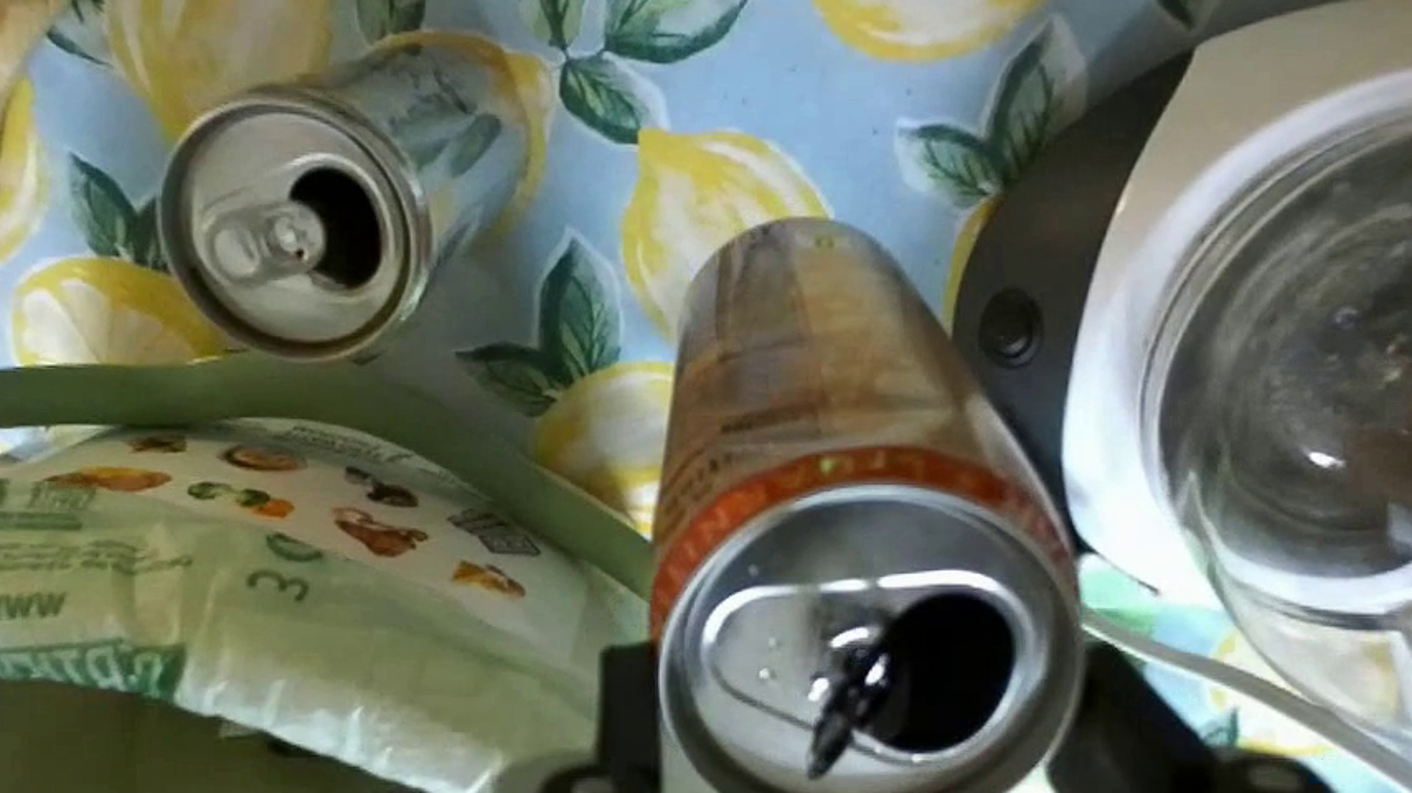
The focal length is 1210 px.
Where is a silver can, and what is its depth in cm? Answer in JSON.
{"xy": [868, 574], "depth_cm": 14.8}
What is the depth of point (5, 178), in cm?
40.9
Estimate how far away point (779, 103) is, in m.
0.38
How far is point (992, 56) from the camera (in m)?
0.37
